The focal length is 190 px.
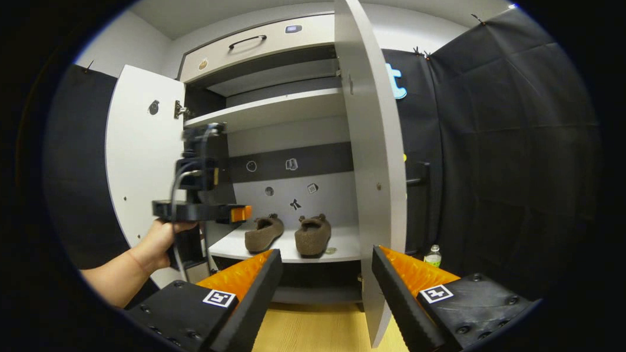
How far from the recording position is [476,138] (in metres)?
0.67

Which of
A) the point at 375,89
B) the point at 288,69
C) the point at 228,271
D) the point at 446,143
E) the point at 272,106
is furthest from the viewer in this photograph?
the point at 446,143

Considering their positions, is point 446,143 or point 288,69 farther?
point 446,143

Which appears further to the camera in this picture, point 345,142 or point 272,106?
point 345,142

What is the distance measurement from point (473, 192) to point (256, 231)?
1.05 m

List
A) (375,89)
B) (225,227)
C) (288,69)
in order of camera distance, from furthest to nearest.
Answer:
1. (225,227)
2. (288,69)
3. (375,89)

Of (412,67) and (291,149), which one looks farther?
(412,67)

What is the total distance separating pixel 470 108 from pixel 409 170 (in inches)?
22.44

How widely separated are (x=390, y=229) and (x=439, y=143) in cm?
115.7

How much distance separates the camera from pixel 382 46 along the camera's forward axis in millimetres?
973

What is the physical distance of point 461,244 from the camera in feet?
2.61

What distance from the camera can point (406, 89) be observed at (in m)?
0.97

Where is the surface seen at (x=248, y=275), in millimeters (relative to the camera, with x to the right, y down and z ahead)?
(-44, 75, 104)

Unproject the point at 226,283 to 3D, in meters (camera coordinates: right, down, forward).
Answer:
(-0.054, 0.075, 0.088)

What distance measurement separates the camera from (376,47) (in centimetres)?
13.2

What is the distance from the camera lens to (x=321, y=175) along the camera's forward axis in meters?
0.70

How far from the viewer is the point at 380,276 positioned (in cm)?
11.0

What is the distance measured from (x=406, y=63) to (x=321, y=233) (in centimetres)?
130.6

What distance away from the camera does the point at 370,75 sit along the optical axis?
0.478 ft

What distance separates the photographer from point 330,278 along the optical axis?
57.4cm

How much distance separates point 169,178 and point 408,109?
4.040 feet

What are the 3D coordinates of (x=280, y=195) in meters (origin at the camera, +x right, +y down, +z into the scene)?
(-0.129, 0.087, 0.735)

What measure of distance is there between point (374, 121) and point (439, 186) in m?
1.15
